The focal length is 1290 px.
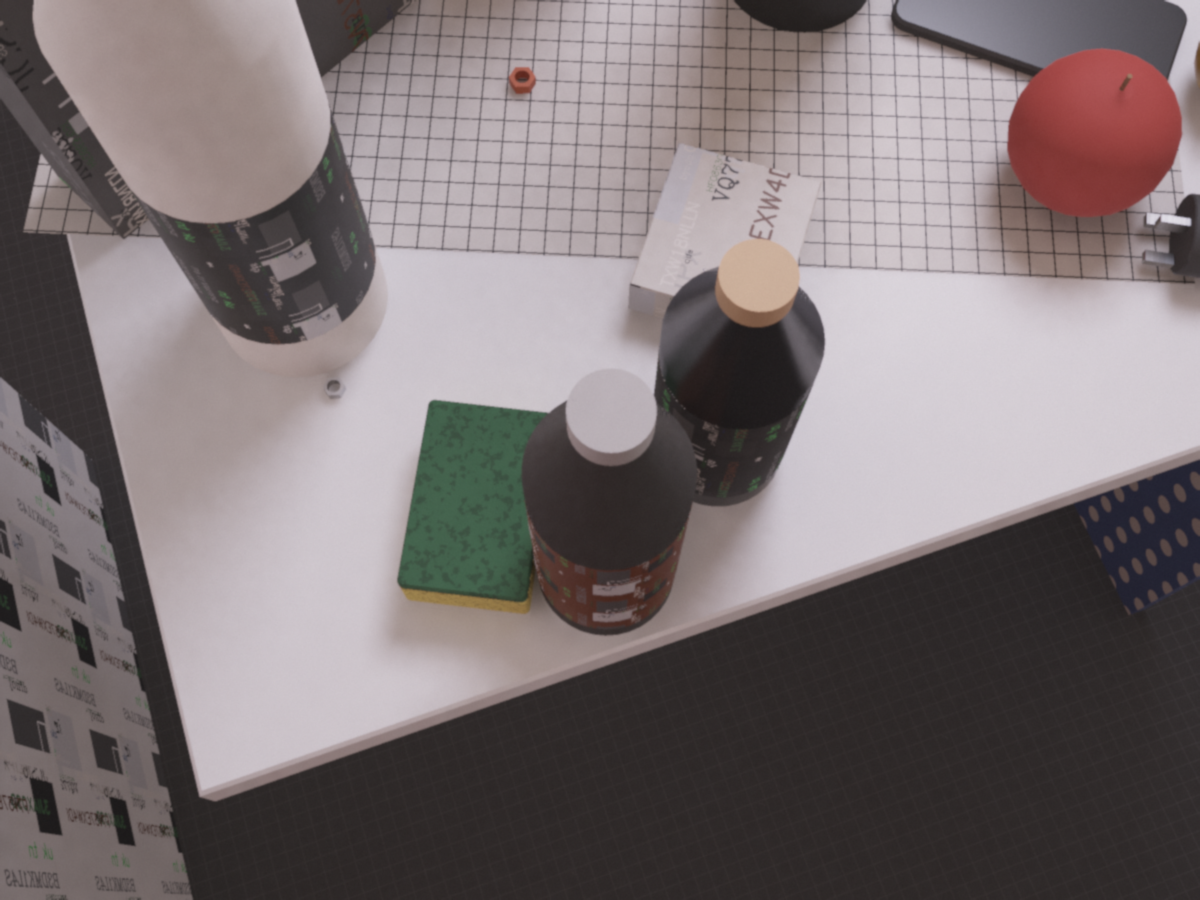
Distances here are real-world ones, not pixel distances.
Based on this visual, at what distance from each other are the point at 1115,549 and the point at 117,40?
1212 millimetres

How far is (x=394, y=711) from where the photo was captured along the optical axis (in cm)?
59.6

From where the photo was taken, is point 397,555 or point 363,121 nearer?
point 397,555

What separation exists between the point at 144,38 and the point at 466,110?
11.92 inches

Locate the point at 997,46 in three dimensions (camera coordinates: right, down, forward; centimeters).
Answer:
(22.0, -22.3, 71.2)

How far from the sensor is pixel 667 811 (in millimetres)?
1320

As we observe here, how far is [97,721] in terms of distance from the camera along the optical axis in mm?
1180

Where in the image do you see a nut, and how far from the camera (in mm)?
(522, 74), 711 mm

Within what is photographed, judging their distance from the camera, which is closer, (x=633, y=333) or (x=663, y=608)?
(x=663, y=608)

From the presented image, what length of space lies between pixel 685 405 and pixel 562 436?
9.1cm

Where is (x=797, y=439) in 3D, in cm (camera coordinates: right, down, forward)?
(9.9, -0.5, 64.3)

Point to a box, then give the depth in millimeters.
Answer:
(715, 220), 652 millimeters

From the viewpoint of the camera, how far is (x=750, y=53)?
2.361ft

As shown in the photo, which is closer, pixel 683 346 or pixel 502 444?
pixel 683 346

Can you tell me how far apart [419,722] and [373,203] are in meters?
0.275

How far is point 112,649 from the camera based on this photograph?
50.97 inches

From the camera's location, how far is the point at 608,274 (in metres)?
0.673

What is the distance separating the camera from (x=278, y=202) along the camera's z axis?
509 mm

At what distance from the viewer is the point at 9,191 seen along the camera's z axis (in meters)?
1.563
